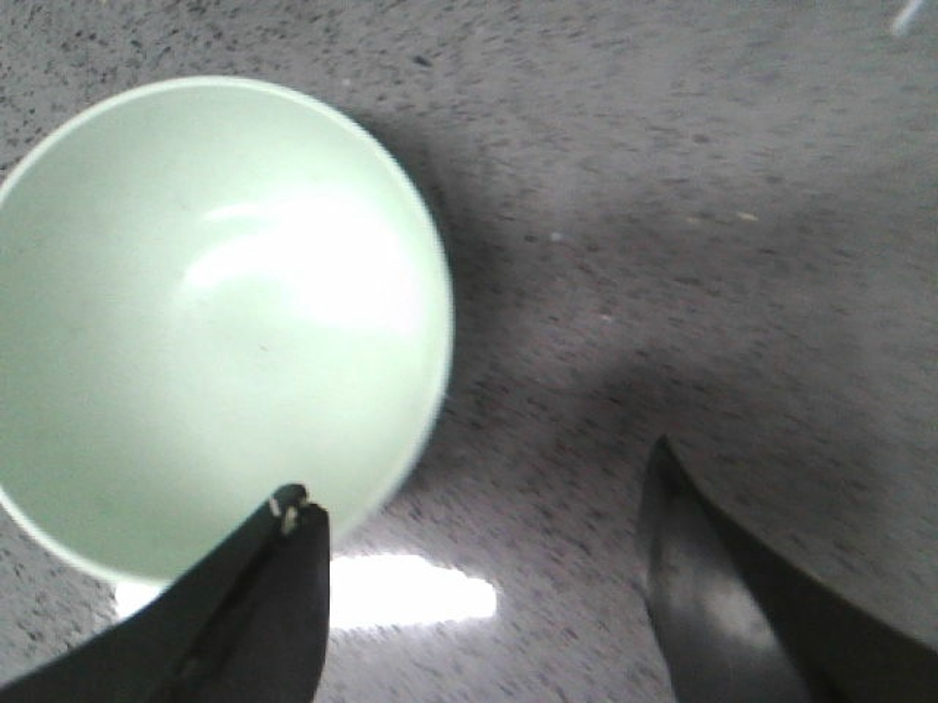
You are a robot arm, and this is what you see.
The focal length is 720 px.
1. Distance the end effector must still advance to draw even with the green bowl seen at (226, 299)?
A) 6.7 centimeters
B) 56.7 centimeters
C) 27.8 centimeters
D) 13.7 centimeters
D) 13.7 centimeters
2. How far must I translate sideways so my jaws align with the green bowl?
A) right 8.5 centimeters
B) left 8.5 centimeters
B) left 8.5 centimeters
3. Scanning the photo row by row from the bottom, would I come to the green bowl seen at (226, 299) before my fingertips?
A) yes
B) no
B) no
